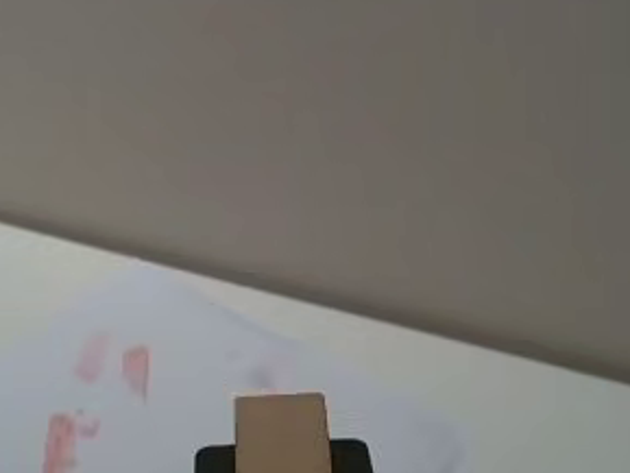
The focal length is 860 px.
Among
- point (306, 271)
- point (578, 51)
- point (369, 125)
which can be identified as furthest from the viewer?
point (306, 271)

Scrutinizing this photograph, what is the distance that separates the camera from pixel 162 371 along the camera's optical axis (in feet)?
1.363

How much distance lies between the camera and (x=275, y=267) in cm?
47.8

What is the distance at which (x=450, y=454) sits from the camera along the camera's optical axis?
381 mm

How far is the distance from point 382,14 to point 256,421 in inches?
10.59

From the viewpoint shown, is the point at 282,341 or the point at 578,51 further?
the point at 282,341

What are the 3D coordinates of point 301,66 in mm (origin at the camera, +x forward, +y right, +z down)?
(411, -7, -81)

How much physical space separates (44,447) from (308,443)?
0.260 meters

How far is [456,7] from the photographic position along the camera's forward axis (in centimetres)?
37.5

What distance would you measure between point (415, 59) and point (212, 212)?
0.478 feet

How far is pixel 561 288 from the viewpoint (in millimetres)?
430

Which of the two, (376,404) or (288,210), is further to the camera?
(288,210)

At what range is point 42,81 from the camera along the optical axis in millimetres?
463

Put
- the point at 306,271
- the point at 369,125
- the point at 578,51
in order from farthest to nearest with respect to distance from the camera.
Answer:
the point at 306,271 → the point at 369,125 → the point at 578,51

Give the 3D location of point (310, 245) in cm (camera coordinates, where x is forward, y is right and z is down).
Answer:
(46.3, -0.3, 0.5)

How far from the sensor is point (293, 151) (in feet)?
1.434

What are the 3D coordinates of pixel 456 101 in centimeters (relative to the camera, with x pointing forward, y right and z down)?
(39.6, 6.4, -6.2)

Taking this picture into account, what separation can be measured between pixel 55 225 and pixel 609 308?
315 millimetres

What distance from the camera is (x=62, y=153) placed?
1.591 feet

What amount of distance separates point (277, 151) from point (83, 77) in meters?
0.114

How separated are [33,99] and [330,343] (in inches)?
8.41

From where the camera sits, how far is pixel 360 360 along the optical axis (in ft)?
1.388

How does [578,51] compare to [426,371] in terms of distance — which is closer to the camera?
[578,51]
